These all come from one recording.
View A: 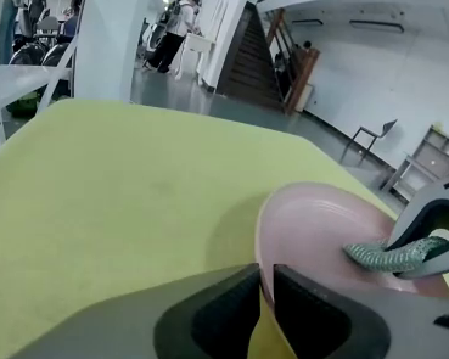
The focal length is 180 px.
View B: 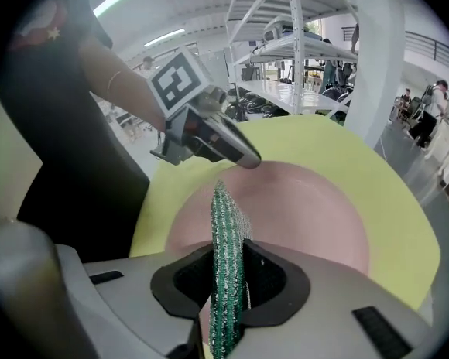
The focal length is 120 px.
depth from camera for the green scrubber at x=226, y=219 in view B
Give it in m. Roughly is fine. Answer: 0.1
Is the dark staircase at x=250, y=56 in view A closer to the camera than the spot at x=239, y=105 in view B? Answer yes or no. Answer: no
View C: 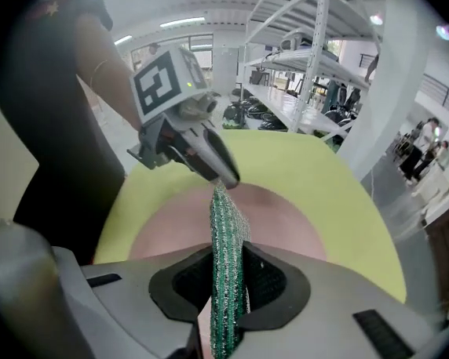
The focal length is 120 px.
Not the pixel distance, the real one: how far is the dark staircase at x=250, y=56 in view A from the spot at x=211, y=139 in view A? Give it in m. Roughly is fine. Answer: 3.7
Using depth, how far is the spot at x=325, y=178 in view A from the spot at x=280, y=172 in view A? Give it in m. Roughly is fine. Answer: 0.1
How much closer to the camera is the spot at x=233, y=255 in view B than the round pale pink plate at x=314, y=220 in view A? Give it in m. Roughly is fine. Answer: 0.1
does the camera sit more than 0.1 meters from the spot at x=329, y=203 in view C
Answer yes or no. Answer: yes
